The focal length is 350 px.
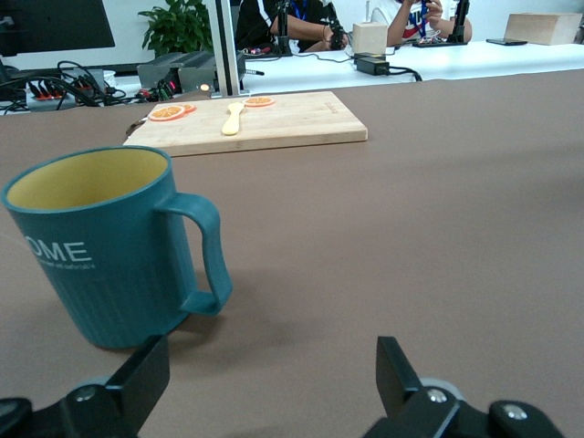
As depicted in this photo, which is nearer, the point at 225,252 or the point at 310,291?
the point at 310,291

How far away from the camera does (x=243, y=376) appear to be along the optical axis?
0.625ft

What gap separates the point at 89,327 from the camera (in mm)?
200

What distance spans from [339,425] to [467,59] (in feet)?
3.958

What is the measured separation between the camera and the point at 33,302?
246mm

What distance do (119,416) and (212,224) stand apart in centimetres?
10.9

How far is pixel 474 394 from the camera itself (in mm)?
176

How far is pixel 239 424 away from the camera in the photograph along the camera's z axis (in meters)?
0.168

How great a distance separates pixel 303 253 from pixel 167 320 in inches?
4.47

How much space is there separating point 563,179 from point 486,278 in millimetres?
212

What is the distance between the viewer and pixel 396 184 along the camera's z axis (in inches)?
14.72

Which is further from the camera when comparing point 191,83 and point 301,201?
point 191,83

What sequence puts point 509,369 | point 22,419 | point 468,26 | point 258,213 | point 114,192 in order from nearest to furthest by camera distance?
point 22,419, point 509,369, point 114,192, point 258,213, point 468,26

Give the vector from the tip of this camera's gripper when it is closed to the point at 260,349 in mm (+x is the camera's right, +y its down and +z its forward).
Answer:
(-10, 12, 41)

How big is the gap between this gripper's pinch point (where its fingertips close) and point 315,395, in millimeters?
36

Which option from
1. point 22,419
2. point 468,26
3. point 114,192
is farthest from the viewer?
point 468,26

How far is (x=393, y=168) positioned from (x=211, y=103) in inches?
14.91

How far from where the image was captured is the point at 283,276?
10.21 inches

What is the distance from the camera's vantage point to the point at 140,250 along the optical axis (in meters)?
0.181

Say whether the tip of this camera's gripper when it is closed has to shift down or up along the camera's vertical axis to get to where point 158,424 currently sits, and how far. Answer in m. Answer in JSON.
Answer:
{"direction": "down", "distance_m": 0.036}

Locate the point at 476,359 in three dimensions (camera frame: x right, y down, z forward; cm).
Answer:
(10.0, 7.5, 19.2)

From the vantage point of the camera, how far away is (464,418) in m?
0.100

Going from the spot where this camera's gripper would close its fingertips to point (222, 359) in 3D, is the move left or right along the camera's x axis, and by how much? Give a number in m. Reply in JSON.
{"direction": "left", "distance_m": 0.031}

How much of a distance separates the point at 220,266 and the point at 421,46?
1464 mm

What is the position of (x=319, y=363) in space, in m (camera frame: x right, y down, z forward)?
(0.014, 0.078, 0.195)

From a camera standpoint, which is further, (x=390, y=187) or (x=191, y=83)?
(x=191, y=83)

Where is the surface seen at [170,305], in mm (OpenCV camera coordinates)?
(-74, 49, 209)
